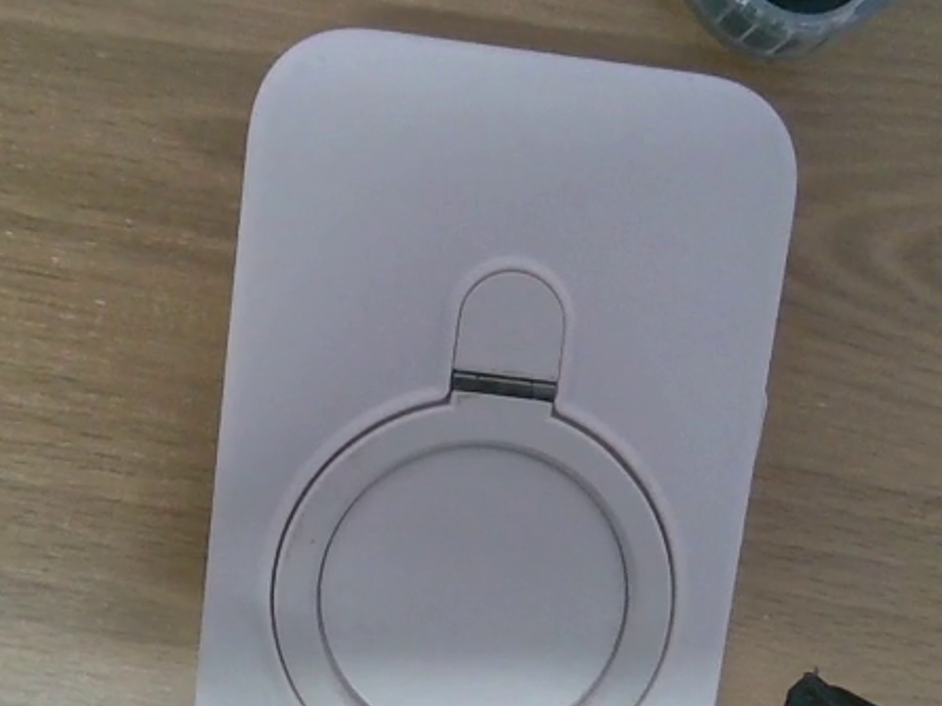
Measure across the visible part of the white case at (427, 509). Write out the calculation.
Actual size ≈ 7.4 cm
Endpoints: (216, 488), (740, 541)
Size in pixels = √((740 - 216)² + (541 - 488)²) = 527 px
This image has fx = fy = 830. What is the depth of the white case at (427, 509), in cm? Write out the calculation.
Distance from the camera = focal length × actual size / size in pixels = 830 × 7.4 / 527 = 11.7 cm
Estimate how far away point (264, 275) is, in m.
0.110
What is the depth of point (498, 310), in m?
0.111
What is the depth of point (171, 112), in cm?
11.8
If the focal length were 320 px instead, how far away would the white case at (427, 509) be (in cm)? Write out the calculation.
Distance from the camera = focal length × actual size / size in pixels = 320 × 7.4 / 527 = 4.5 cm
